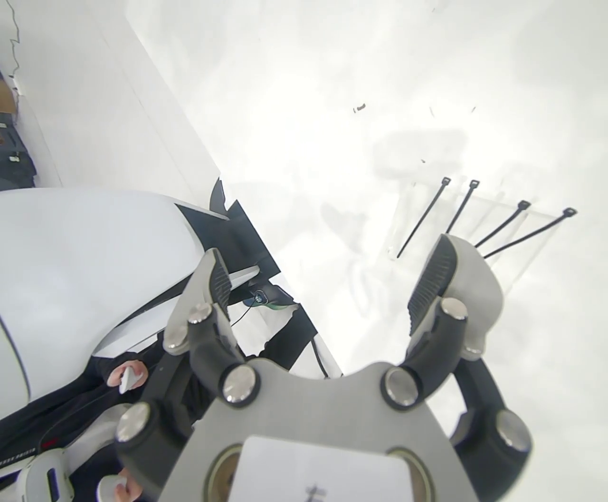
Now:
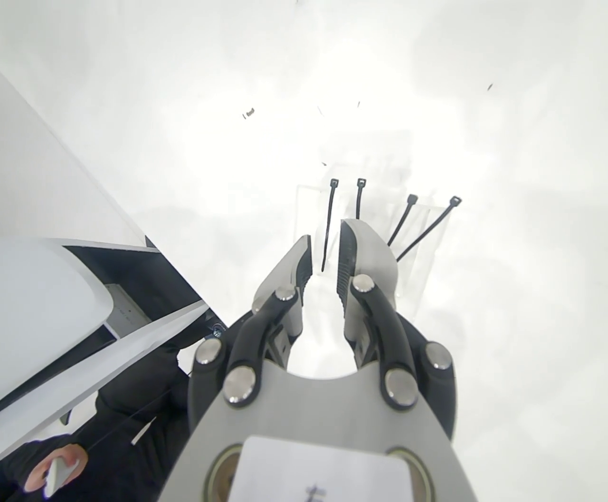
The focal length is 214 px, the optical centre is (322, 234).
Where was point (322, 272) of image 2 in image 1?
[397, 258]
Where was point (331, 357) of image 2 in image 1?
[385, 335]
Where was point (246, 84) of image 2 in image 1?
[364, 82]
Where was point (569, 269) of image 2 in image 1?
out of view
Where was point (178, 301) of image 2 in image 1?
[234, 264]
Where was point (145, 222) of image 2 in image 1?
[241, 190]
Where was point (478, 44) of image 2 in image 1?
out of view
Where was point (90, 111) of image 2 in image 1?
[215, 93]
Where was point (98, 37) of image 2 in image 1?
[235, 29]
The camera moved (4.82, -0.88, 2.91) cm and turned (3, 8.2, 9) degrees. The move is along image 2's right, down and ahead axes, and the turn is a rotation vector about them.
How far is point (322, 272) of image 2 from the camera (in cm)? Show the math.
In image 1: (397, 258)
Lens distortion: small
Without the rotation = (397, 258) rotated by (-3, -8.2, -9) degrees = (368, 259)
Disparity in x = 368 - 322 = 46 px
Pixels from centre = 368 - 322 = 46 px
Depth = (focal length · move right - pixels from centre · move ahead) / disparity = (214 · 4.82 - 46 · 2.91) / 46 = (1031.48 - 133.86) / 46 = 897.62 / 46 = 19.5 cm
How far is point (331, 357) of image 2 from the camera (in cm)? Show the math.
In image 1: (385, 335)
Lens distortion: small
Without the rotation = (385, 335) rotated by (-3, -8.2, -9) degrees = (370, 336)
Disparity in x = 370 - 331 = 39 px
Pixels from centre = 370 - 322 = 48 px
Depth = (focal length · move right - pixels from centre · move ahead) / disparity = (214 · 4.82 - 48 · 2.91) / 39 = (1031.48 - 139.68) / 39 = 891.8 / 39 = 22.9 cm
